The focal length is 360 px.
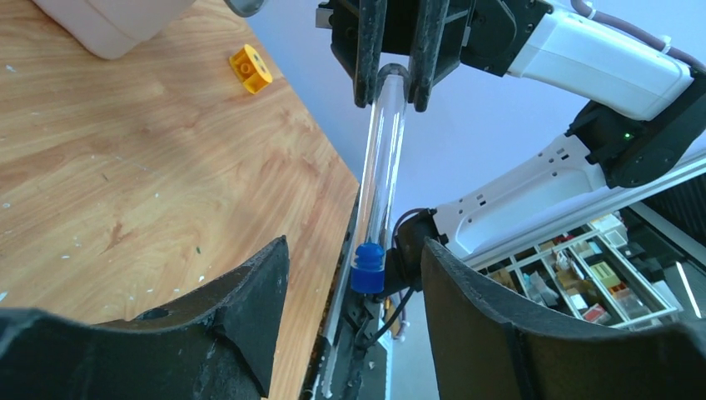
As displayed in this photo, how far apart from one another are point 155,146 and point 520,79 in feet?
2.092

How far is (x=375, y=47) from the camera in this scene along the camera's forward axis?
0.395 ft

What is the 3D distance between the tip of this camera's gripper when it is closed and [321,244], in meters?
0.351

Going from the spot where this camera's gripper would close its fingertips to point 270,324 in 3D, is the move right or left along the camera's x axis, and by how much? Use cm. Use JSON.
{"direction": "left", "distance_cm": 2.6}

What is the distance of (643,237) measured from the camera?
3.486 m

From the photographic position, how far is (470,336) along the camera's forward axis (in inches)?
3.34

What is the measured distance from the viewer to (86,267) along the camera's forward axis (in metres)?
0.220

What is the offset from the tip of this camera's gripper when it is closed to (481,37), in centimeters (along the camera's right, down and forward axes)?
(8.8, -13.5, 10.5)

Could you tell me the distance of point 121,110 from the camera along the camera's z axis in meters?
0.304

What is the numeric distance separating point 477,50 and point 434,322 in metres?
0.217

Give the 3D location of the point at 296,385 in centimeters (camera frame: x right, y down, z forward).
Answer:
(-5.7, 16.6, 32.8)

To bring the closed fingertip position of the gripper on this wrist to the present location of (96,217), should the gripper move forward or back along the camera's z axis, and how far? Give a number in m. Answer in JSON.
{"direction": "forward", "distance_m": 0.090}

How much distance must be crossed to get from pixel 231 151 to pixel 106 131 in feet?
0.468

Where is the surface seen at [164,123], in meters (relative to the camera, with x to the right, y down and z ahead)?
(-0.186, -0.076, 0.340)

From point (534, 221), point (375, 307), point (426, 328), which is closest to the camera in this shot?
point (375, 307)

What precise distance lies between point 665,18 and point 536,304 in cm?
80.5

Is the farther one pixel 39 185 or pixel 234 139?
pixel 234 139

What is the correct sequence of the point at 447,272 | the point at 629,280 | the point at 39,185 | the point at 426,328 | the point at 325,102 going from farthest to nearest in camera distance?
the point at 629,280 > the point at 325,102 > the point at 426,328 > the point at 39,185 > the point at 447,272

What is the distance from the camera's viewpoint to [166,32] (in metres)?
0.415

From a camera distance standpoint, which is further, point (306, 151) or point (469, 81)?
point (469, 81)

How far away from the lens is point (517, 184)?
17.19 inches

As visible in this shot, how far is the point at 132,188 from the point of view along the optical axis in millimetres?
276

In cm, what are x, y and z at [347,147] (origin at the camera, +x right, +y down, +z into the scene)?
(-2.6, -12.1, 77.3)

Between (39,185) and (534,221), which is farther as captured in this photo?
(534,221)

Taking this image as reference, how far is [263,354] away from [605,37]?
1.130 feet

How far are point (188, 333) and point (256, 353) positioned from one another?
0.043 m

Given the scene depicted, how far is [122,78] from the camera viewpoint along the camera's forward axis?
321 millimetres
